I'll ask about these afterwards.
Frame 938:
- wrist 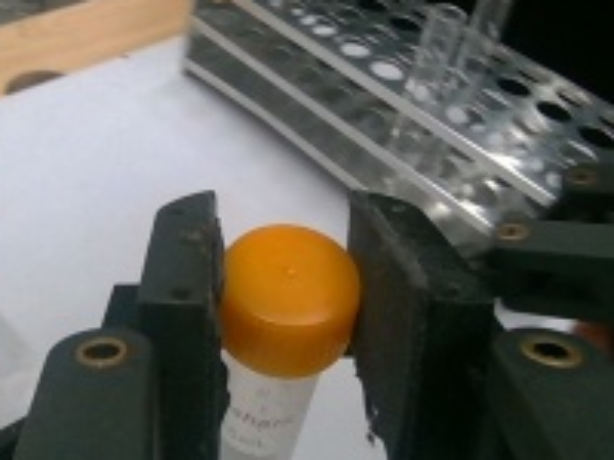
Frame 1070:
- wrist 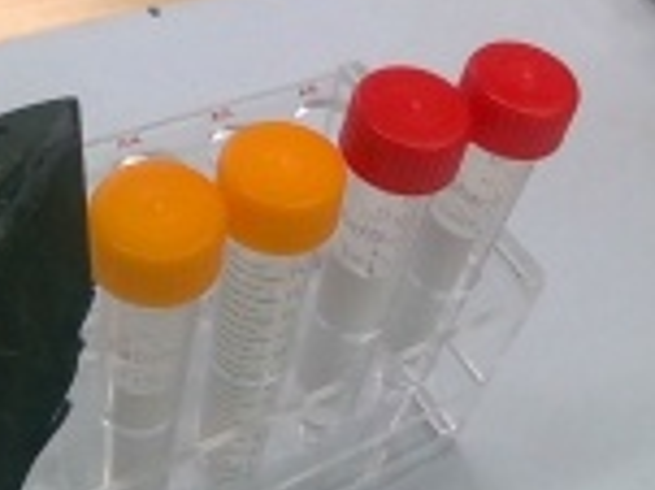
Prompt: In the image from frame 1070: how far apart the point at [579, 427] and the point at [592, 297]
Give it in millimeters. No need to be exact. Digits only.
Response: 49

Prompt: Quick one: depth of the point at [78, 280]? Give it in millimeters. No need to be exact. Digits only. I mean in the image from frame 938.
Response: 293

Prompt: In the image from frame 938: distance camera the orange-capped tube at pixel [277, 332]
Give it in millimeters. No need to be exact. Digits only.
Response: 96

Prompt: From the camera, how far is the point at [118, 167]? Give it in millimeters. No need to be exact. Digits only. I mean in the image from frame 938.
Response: 353

